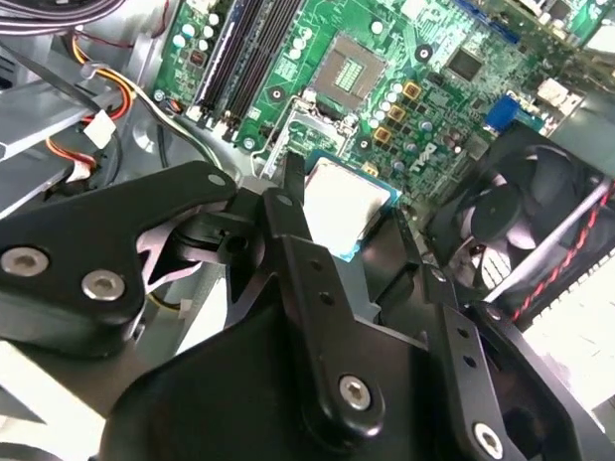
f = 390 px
Prompt: Point (x=115, y=285): more than 3.2 centimetres from the lens or not?
Response: Yep.

Prompt: How far off is point (x=379, y=267) from whoever took this picture?
Response: Around 14.0 centimetres.

Prompt: What's the camera depth reading for point (x=312, y=220)?
Response: Around 15.2 centimetres.

Prompt: Which one's further back, point (x=528, y=247) or point (x=180, y=125)?
Response: Point (x=180, y=125).

Prompt: Tell me the distance between the camera and point (x=501, y=183).
Response: Around 23.9 centimetres.

Prompt: Calculate the distance from point (x=115, y=285) to point (x=380, y=49).
Response: Around 25.5 centimetres.

Prompt: Find the distance between point (x=380, y=49) and the camera.
Response: Around 26.7 centimetres.

